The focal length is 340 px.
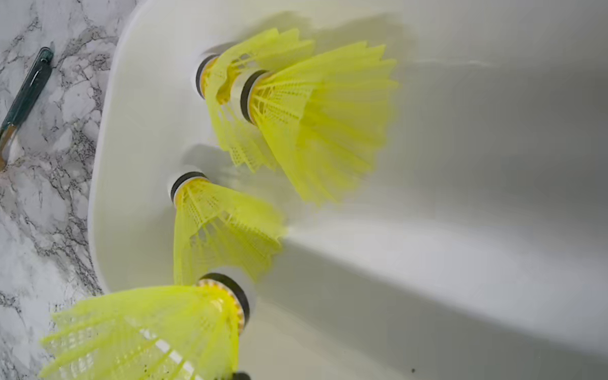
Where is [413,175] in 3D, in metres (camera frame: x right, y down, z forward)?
(0.047, -0.006, 0.169)

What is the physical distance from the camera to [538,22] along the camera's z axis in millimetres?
131

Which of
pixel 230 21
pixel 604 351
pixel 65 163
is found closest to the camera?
pixel 604 351

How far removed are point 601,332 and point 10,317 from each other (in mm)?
501

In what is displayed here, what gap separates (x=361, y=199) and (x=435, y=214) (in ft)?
0.10

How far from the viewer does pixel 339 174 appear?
0.18 metres

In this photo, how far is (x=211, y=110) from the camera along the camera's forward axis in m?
0.18

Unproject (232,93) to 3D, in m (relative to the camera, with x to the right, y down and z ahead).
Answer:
(-0.040, -0.048, 0.182)

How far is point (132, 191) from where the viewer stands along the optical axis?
192 millimetres

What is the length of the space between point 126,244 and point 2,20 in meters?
0.42

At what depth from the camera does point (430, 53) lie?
164 mm

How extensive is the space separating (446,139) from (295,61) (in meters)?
0.08

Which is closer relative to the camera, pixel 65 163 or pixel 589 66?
pixel 589 66

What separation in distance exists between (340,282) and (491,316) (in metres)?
0.06

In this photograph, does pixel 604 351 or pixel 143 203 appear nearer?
pixel 604 351

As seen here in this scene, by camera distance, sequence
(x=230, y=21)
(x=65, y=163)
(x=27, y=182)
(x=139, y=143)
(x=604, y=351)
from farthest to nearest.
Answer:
1. (x=27, y=182)
2. (x=65, y=163)
3. (x=139, y=143)
4. (x=230, y=21)
5. (x=604, y=351)

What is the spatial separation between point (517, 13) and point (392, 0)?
1.48 inches

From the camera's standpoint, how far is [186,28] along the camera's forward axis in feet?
0.59

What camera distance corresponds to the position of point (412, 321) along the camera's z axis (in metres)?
0.17

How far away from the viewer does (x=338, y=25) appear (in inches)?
6.09

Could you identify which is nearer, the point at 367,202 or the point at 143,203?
the point at 367,202

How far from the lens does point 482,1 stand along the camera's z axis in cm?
12.5

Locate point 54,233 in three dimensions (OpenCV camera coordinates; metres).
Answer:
(-0.255, 0.041, 0.304)
